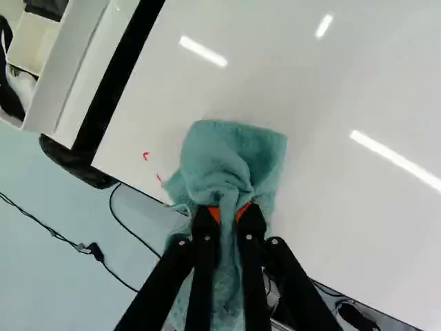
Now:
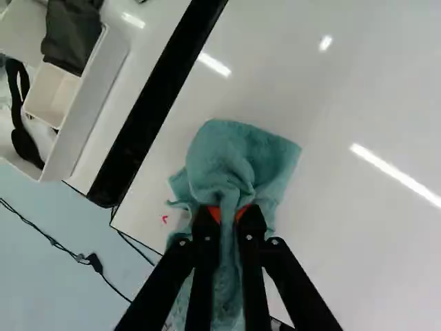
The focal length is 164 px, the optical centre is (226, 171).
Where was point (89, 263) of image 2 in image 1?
[90, 252]
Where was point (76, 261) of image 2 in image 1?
[77, 250]
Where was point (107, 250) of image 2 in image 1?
[108, 239]
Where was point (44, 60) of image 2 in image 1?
[26, 10]
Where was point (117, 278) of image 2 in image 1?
[119, 266]
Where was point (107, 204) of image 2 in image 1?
[102, 185]
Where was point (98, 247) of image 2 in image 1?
[98, 237]
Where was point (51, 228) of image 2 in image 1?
[51, 220]
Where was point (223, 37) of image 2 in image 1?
out of view
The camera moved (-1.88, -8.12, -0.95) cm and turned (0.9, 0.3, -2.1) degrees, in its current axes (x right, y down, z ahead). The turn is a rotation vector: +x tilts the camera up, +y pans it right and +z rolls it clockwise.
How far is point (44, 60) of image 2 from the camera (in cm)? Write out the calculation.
Same point in image 1: (26, 10)
Lens distortion: too large to triangulate
Depth by eye ≈ 21.7 cm
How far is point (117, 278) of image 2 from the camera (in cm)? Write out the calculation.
Same point in image 1: (119, 266)
Lens distortion: small
With the camera's turn undone = (119, 266) rotated by (-0.9, -0.3, 2.1) degrees = (113, 266)
Parallax in y = 266 − 278 = -12 px
Pixels from centre = 266 − 171 = 95 px
Depth = (focal length × move down − pixels from centre × move ahead) ÷ parallax = (164 × (-8.12) − 95 × (-0.95)) ÷ (-12) = (-1331.68 − (-90.25)) ÷ (-12) = -1241.43 ÷ (-12) = 103.5 cm
